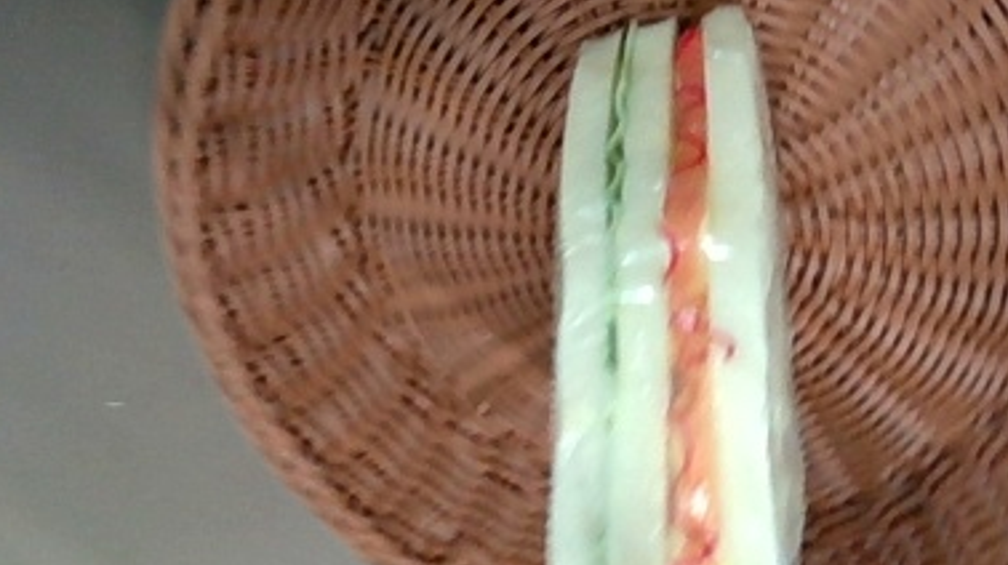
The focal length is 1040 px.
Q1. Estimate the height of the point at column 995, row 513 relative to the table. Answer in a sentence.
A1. Relative to the table, the height of the point at column 995, row 513 is 2.9 centimetres.

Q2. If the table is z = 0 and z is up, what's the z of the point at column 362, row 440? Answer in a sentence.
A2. The point at column 362, row 440 is 3.2 centimetres above the table.

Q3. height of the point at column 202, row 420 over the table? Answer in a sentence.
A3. The point at column 202, row 420 is 0.0 centimetres above the table.

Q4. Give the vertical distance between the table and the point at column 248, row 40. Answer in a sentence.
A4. Relative to the table, the height of the point at column 248, row 40 is 3.6 centimetres.

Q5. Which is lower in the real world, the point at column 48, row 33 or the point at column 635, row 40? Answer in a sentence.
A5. Of the point at column 48, row 33 and the point at column 635, row 40, the point at column 48, row 33 is lower.

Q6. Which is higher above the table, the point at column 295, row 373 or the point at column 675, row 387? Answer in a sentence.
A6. Of the point at column 295, row 373 and the point at column 675, row 387, the point at column 675, row 387 is higher.

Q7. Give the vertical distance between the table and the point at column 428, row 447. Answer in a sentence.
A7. Relative to the table, the height of the point at column 428, row 447 is 2.0 centimetres.

